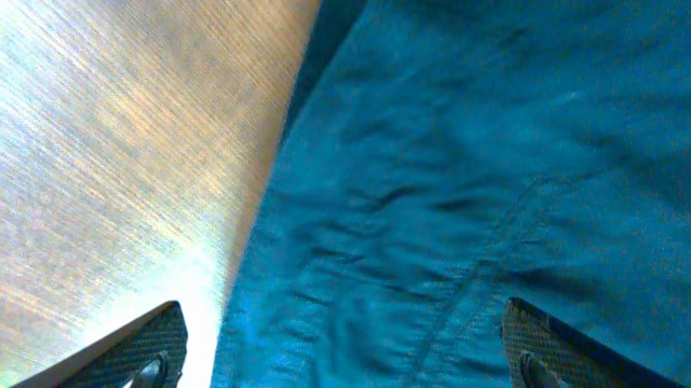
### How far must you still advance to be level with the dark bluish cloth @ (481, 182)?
8.0 centimeters.

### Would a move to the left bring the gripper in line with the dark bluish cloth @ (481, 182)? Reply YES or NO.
NO

